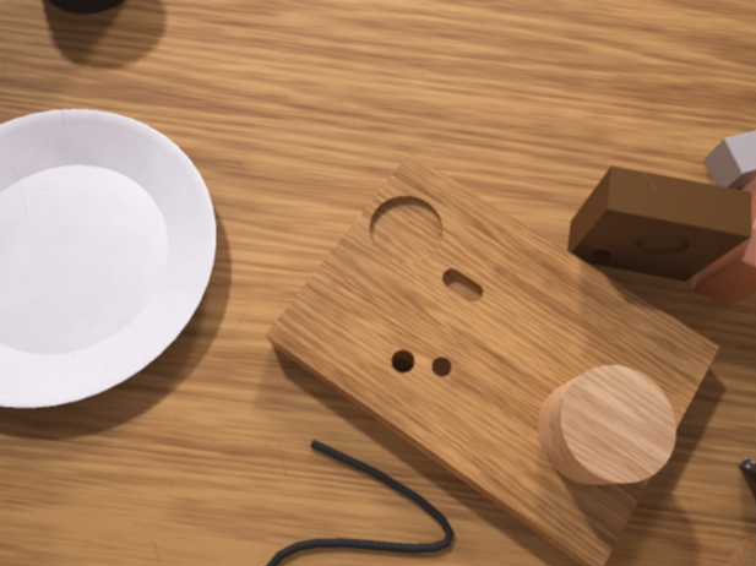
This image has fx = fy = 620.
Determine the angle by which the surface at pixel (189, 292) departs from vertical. 65°
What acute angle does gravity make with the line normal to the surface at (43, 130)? 25°
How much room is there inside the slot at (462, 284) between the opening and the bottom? 0.3 in
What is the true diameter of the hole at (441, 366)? 0.4 in
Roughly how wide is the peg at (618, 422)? 2.1 in
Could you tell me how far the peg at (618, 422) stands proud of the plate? 1.6 in
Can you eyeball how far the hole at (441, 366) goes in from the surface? 0.4 in
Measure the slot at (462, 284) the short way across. 0.5 in
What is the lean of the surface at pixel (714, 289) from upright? 0°
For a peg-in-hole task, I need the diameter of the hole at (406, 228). 1.7 in
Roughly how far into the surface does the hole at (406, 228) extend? 0.2 in
